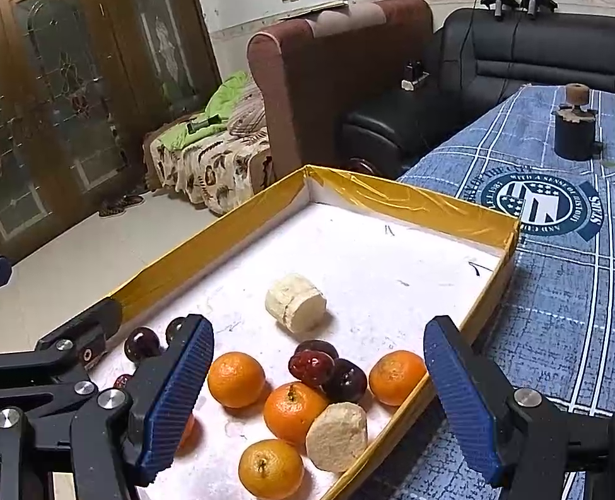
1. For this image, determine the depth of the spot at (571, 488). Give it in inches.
That's 5.6 inches.
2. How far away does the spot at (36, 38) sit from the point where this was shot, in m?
I'd say 1.977 meters.
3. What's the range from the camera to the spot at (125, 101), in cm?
Approximately 266.6 centimeters.
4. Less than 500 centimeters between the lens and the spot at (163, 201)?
Yes
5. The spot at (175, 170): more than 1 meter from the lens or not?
Yes
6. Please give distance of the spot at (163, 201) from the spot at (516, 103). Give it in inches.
94.1 inches
